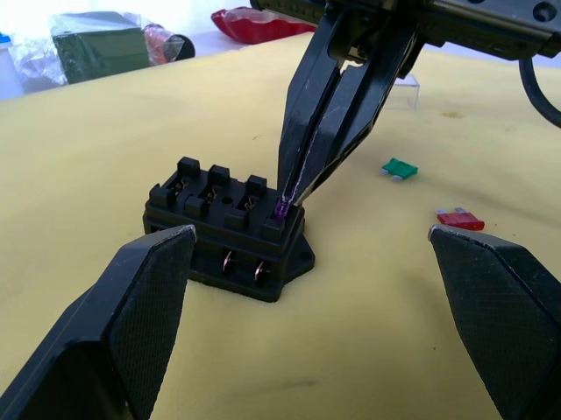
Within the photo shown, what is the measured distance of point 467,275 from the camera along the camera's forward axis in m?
0.084

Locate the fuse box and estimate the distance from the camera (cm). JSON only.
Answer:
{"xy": [225, 228], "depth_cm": 13.7}

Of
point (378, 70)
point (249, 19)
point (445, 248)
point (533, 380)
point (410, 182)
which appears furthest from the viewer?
point (249, 19)

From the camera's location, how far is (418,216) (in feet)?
0.595

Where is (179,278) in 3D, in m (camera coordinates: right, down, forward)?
(-0.027, 0.018, 0.090)

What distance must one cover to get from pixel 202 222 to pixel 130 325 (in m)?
0.080

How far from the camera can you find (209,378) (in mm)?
108

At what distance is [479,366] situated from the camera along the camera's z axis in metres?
0.078

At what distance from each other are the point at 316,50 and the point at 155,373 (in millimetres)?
114

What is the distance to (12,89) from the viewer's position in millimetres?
394

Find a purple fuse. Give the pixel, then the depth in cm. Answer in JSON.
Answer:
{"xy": [282, 208], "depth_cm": 13.6}

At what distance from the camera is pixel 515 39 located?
0.106 meters

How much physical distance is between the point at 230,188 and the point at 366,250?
0.224 feet

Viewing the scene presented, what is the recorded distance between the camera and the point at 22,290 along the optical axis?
5.49 inches

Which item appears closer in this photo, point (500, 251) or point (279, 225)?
point (500, 251)

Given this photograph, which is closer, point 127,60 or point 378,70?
point 378,70

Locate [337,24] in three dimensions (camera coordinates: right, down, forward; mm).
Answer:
(20, -66, 122)

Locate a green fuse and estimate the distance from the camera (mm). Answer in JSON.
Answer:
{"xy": [398, 169], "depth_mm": 214}

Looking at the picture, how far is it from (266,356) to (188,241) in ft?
0.160

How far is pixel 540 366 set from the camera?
6.0 centimetres

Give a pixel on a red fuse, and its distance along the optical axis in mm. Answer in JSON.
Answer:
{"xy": [460, 220], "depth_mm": 170}
